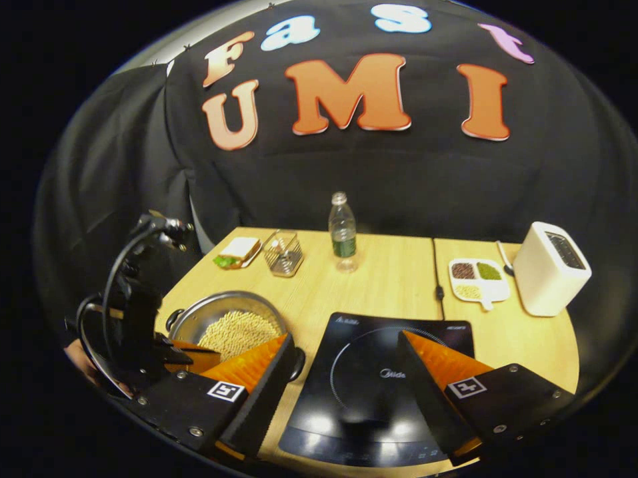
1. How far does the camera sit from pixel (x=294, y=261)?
Approx. 0.59 m.
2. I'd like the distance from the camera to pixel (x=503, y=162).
Approx. 0.40 m.
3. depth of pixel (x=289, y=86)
Approx. 0.48 m.
